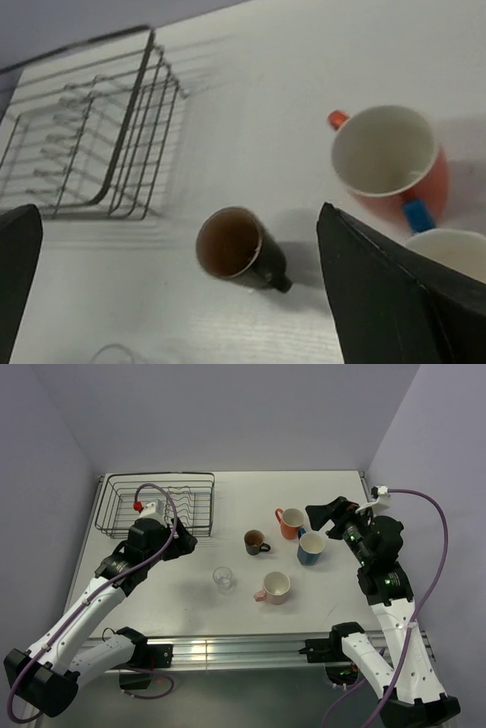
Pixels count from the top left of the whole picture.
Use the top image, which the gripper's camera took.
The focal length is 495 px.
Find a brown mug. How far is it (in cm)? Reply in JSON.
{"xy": [236, 246], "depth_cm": 49.4}
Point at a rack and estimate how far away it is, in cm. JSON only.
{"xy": [53, 128], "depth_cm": 84.8}
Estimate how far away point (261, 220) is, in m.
0.529
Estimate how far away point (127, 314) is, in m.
0.574
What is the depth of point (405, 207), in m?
0.350
